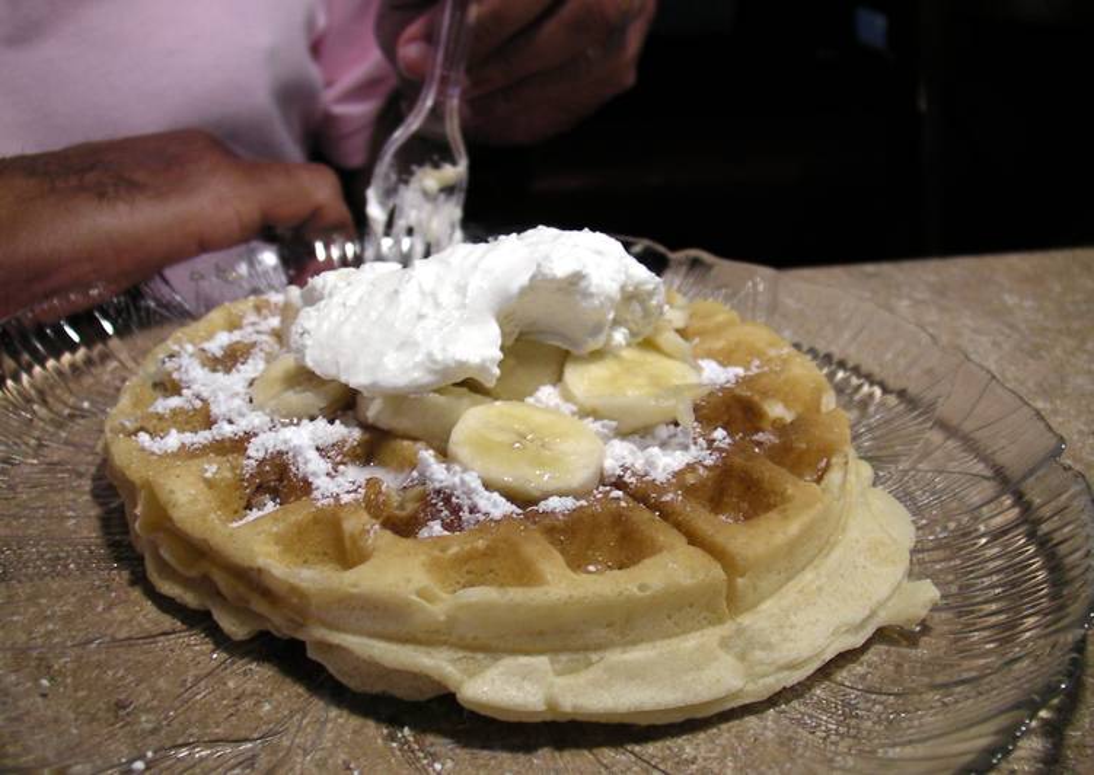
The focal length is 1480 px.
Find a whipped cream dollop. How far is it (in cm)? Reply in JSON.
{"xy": [474, 311], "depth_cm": 33.7}
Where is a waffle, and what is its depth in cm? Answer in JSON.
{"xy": [525, 571], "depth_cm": 30.7}
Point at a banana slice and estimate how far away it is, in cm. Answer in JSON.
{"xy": [528, 450], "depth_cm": 32.9}
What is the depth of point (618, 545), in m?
0.323
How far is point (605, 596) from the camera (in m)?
0.301
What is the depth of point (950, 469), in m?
0.385
